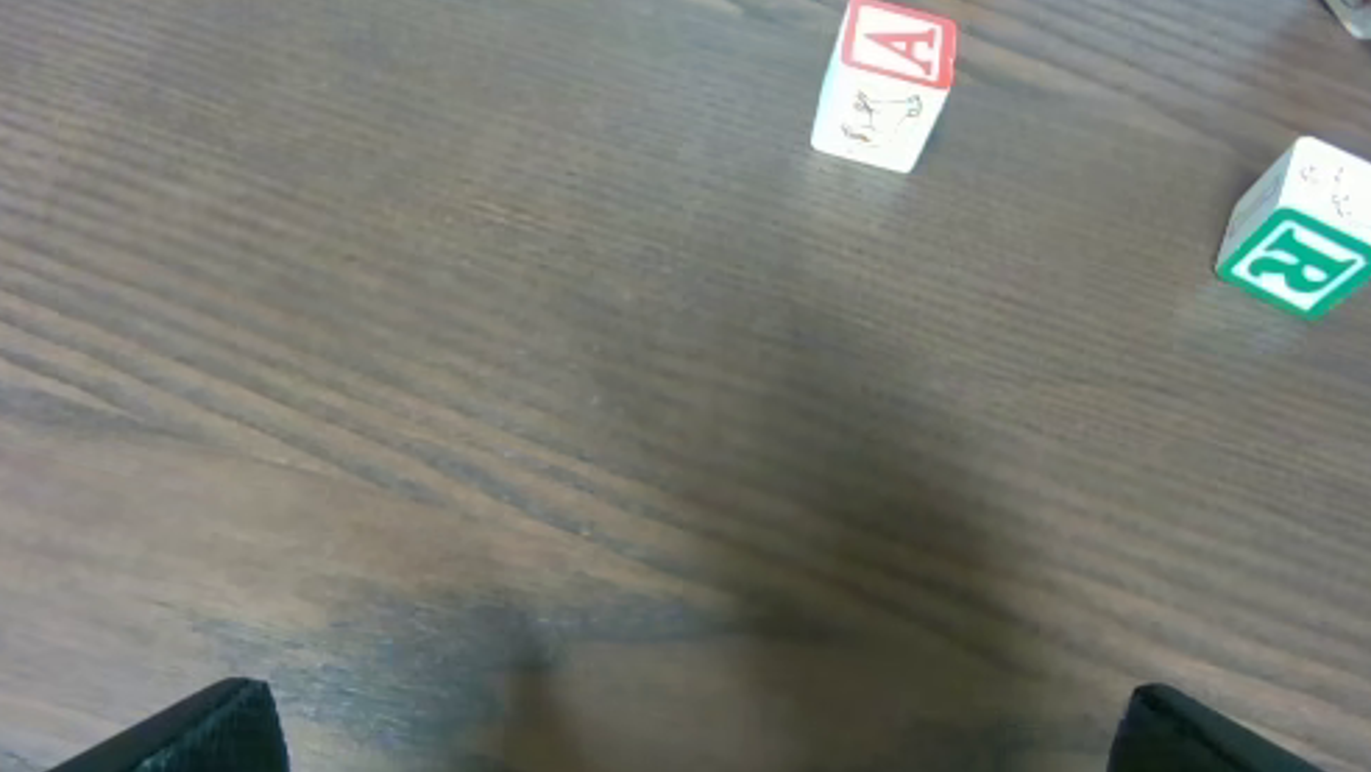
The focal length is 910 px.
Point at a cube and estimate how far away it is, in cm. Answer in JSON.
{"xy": [1311, 238], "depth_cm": 23.0}
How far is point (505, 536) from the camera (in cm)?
19.0
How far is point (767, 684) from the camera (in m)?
0.18
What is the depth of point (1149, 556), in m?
0.21
